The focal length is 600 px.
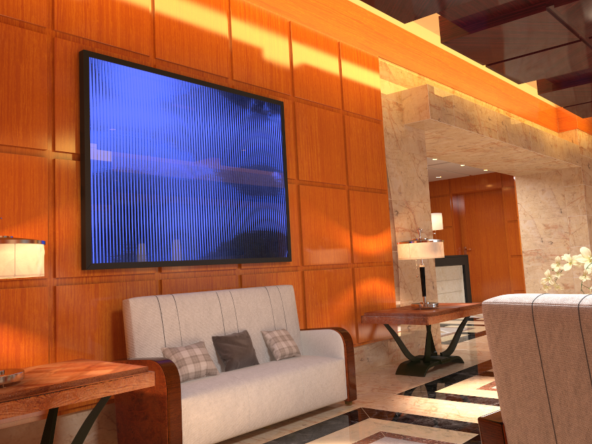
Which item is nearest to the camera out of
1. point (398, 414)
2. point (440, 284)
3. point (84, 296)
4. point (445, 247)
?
point (84, 296)

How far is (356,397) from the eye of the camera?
15.3 ft

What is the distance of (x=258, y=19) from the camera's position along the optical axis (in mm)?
5325

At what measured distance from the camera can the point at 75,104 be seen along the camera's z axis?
386 cm

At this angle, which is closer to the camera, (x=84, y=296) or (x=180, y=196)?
(x=84, y=296)

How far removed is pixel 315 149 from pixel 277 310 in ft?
5.87

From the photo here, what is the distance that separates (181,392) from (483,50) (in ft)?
15.8

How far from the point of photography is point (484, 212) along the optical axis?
1471 centimetres

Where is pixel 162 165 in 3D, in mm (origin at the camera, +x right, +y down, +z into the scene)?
(-970, -413, 4303)

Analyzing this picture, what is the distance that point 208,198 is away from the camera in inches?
182

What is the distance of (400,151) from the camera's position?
713cm

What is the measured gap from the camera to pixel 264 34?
17.6ft

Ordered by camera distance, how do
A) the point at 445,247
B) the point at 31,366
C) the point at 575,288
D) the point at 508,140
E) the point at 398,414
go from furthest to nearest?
the point at 445,247 > the point at 575,288 > the point at 508,140 > the point at 398,414 > the point at 31,366

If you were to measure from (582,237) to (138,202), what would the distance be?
33.1 ft

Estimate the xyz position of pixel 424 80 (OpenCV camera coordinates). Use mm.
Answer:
(1692, -1861, 7792)

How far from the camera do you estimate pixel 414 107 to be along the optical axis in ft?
23.5

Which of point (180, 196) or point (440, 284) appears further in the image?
point (440, 284)

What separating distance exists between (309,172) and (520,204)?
8.15 meters

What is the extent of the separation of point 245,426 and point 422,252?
2706 millimetres

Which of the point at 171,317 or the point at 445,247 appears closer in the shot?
the point at 171,317

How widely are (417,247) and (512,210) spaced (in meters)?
8.98

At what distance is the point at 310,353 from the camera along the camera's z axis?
191 inches

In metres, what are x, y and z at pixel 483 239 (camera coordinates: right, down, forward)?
(4.58, 0.42, 14.70)
